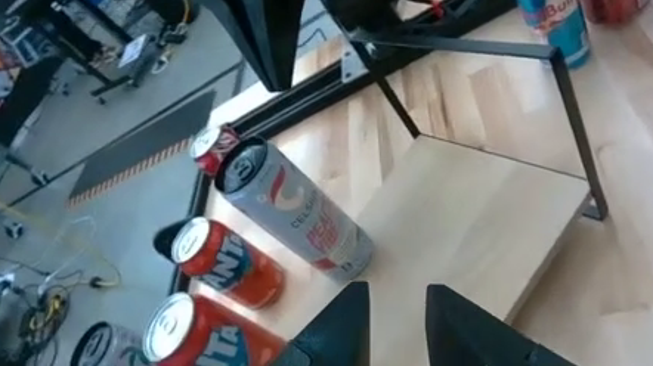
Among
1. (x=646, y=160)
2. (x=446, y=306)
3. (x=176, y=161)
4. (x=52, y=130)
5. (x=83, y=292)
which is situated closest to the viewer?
(x=446, y=306)

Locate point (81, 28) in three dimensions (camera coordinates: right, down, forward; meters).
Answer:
(-2.097, -1.320, 4.333)

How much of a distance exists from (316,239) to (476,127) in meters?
0.243

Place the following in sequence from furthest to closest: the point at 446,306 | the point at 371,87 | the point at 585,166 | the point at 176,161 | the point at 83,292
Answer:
the point at 176,161 → the point at 83,292 → the point at 371,87 → the point at 585,166 → the point at 446,306

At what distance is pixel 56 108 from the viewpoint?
5268mm

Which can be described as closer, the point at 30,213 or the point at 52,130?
the point at 30,213

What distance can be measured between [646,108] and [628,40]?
0.096 metres

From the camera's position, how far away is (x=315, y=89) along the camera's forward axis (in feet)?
2.520

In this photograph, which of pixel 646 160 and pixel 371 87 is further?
pixel 371 87

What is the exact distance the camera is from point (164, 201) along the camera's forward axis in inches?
108.84

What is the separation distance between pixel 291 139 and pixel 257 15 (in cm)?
47.6

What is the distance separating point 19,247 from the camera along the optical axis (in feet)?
11.918

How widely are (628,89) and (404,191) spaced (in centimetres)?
23.4

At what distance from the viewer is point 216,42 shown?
3.730 meters

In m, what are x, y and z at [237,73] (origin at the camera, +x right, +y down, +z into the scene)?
(-0.571, -0.704, 3.187)

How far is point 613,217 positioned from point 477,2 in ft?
1.148

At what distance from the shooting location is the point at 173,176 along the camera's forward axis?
9.465 feet

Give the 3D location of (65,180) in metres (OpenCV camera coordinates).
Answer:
(-2.069, -0.011, 3.925)

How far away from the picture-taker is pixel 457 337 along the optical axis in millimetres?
76

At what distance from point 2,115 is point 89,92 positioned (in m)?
0.981

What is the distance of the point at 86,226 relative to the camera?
3.193 metres

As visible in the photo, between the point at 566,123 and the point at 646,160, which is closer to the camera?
the point at 646,160

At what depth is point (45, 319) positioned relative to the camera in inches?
107.26
